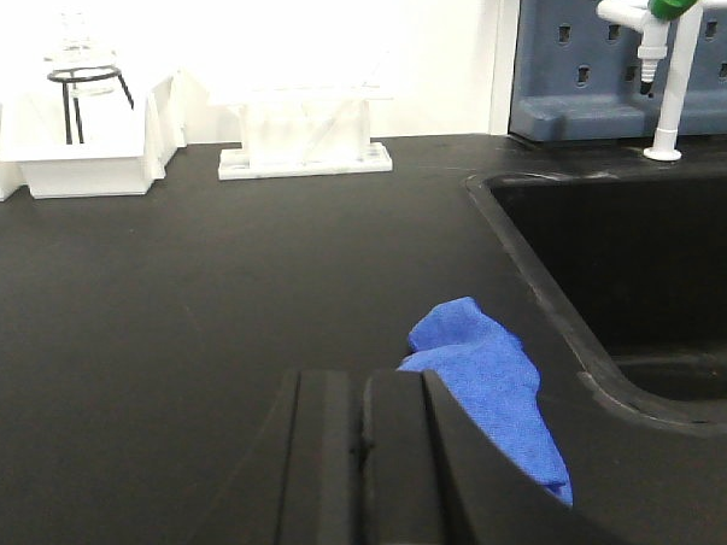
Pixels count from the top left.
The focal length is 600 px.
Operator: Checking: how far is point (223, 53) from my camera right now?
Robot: Measured from the camera, point (223, 53) is 82.3 centimeters away.
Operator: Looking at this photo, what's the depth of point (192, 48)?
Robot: The range from the camera to point (192, 48) is 81.7 centimeters.
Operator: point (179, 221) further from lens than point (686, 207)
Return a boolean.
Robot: false
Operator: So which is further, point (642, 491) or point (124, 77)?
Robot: Between point (642, 491) and point (124, 77), the more distant from the lens is point (124, 77).
